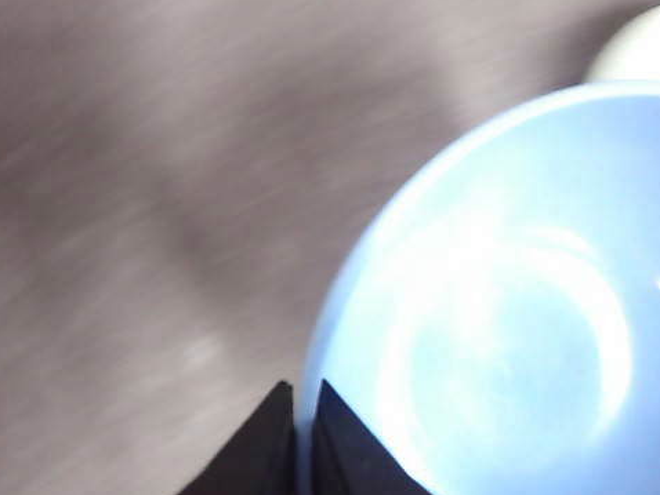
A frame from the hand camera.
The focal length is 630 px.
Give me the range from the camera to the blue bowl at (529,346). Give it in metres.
0.177 metres
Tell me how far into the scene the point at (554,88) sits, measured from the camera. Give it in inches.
12.2 inches
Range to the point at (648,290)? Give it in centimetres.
17.3 centimetres
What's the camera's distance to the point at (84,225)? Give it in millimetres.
226 millimetres
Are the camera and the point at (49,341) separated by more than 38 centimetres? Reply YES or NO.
NO
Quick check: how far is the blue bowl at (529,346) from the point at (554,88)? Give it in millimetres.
177 millimetres
